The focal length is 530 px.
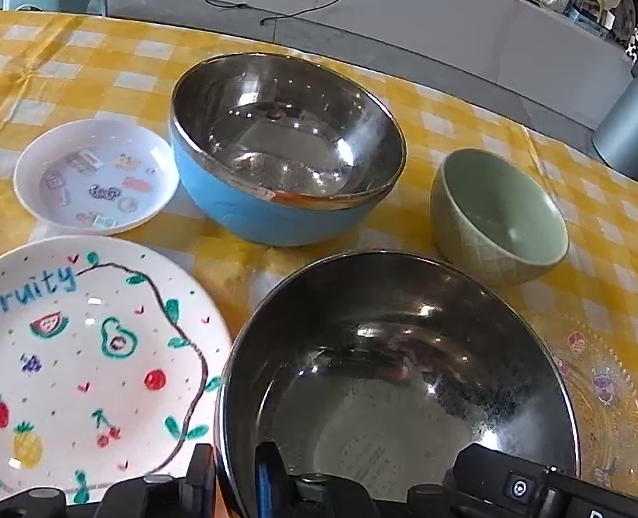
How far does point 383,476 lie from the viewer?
170mm

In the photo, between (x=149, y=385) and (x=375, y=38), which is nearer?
(x=149, y=385)

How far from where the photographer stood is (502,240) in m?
0.358

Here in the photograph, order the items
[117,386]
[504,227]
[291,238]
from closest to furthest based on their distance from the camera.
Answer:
[117,386] → [291,238] → [504,227]

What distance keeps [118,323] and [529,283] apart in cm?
27.6

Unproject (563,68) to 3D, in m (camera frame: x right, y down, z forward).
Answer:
(0.786, -0.619, 1.472)

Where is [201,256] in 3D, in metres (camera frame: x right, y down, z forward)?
(-0.064, -0.002, 0.281)

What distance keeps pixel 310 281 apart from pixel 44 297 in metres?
0.142

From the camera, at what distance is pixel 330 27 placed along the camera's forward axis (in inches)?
55.65

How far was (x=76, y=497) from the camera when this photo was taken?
0.583 feet

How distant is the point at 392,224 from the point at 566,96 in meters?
1.520

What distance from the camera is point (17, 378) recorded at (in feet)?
0.665

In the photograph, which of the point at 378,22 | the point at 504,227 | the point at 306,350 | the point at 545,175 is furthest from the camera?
the point at 378,22

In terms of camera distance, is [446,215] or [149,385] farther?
[446,215]

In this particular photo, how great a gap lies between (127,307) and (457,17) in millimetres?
1436

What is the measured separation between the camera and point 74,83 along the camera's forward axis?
1.141 ft

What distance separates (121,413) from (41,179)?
15.5 cm

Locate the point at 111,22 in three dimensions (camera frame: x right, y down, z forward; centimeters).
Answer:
(-17.7, -22.1, 41.6)

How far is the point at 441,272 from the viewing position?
19.3 centimetres

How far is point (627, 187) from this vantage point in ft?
1.746

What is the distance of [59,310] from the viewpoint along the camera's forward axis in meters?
0.230

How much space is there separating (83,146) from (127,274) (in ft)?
0.354

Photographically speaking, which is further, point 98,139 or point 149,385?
point 98,139
